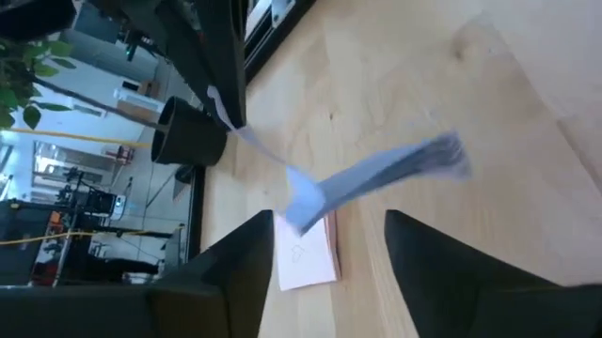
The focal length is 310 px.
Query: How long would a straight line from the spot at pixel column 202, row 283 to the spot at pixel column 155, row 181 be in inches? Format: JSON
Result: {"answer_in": 178.6}
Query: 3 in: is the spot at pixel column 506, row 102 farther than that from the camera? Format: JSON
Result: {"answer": true}
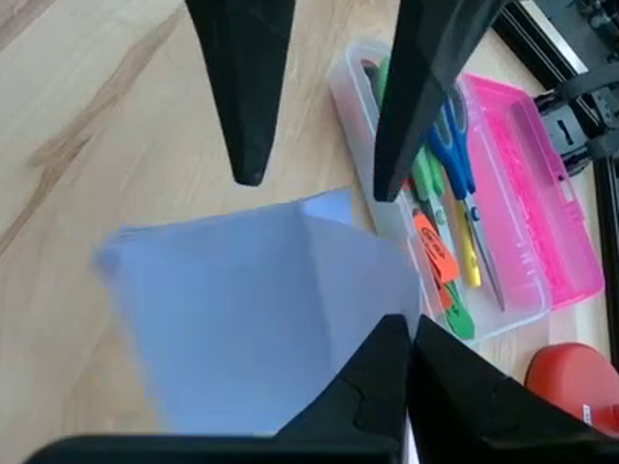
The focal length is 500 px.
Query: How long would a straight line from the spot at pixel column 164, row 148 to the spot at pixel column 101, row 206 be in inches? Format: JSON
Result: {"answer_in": 1.8}
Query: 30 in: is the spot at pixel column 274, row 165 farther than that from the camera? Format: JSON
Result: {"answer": false}
